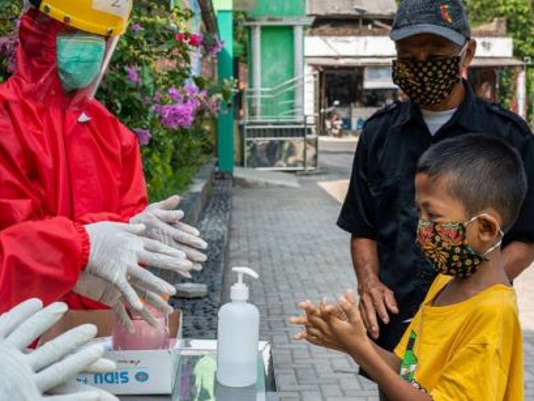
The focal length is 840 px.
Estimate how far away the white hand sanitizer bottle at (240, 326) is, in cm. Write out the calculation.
Opposite edges: (240, 266), (236, 387)
Real size ≈ 29.5 cm
Size in the image = sqrt((240 - 236)^2 + (387 - 266)^2) = 121 px
Distance from the camera = focal length * real size / size in the image = 840 * 29.5 / 121 = 204.8 cm
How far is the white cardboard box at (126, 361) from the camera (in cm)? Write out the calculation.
Opposite edges: (40, 340), (180, 336)
Real size ≈ 32.9 cm
Size in the image = sqrt((180 - 40)^2 + (340 - 336)^2) = 140 px
Distance from the camera = focal length * real size / size in the image = 840 * 32.9 / 140 = 197.4 cm
